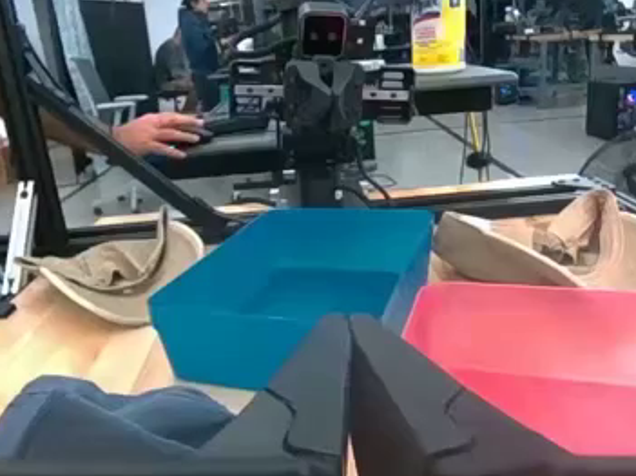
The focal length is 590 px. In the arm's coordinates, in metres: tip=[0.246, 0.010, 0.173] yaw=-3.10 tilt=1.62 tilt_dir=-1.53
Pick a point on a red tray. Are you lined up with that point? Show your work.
Red tray: pixel (633, 371)
Where the gripper would land if lowered straight down: below the picture
Gap right in the picture ≈ 0.203 m
Gap up in the picture ≈ 0.248 m
Picture right, in the arm's axes = (cos(yaw), sin(yaw)) = (cos(-3.10), sin(-3.10)) = (-0.999, -0.042)
Picture up, in the arm's axes = (-sin(yaw), cos(yaw)) = (0.042, -0.999)
Move = gap right * picture right + gap up * picture up = 0.203 * (-0.999, -0.042) + 0.248 * (0.042, -0.999) = (-0.192, -0.256) m
Target = tip + move = (0.246, 0.010) + (-0.192, -0.256) = (0.054, -0.246) m
Distance to move = sqrt((-0.192)^2 + (-0.256)^2) = 0.320 m
Lined up (within 0.02 m)? 0.320 >= 0.02, so no
